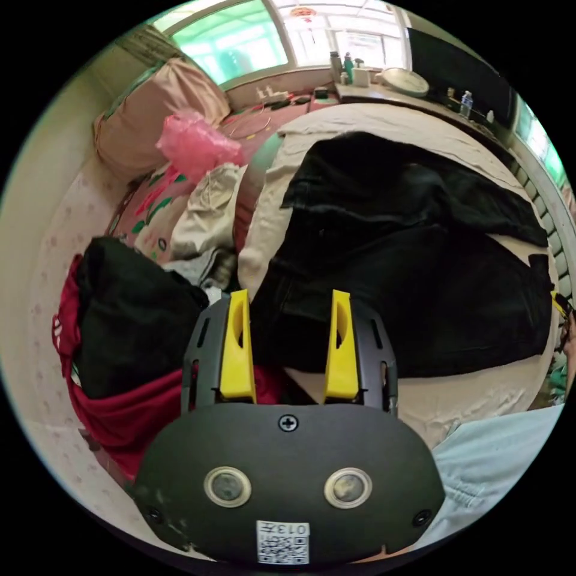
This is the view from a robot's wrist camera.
**Question:** How far is the spot at (157, 377) from where the picture was taken?
**Answer:** 14.8 cm.

**Question:** whats closer to the camera the spot at (197, 243) or the spot at (357, 191)
**Answer:** The spot at (357, 191).

**Question:** At what distance from the camera does the spot at (240, 198) appear?
**Answer:** 39.1 cm.

**Question:** please estimate depth for the spot at (360, 170)
**Answer:** 26.8 cm.

**Question:** How much farther off is the spot at (269, 218) than the spot at (163, 389)?
**Answer:** 20.1 cm.

